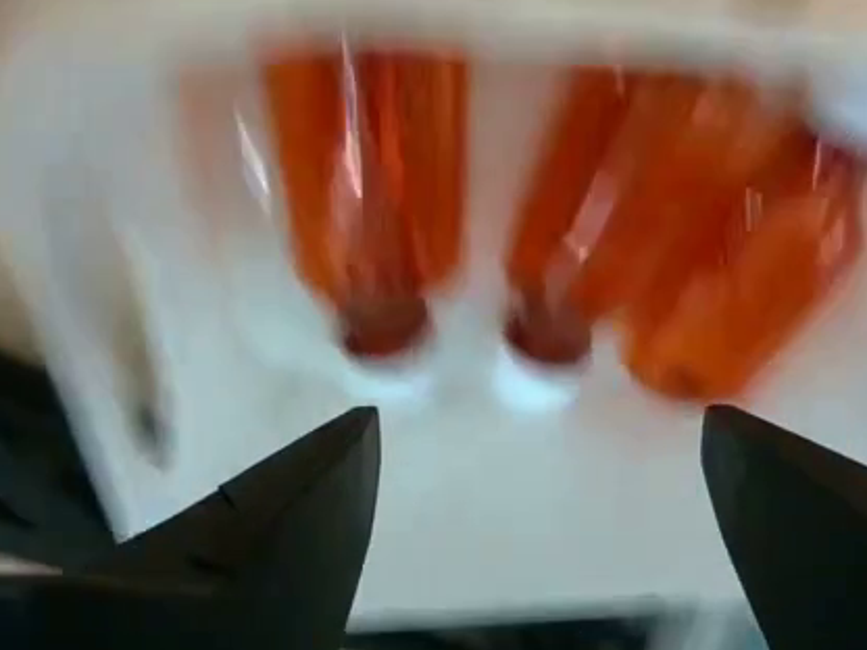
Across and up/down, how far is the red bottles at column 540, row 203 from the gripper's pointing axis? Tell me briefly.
Shift 0.4 cm right and 2.1 cm up.

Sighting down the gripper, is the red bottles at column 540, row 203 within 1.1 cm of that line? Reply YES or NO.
NO.

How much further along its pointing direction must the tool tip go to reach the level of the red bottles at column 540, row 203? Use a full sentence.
Along where the gripper points, the separation between its tips and the red bottles at column 540, row 203 is 8.3 cm.

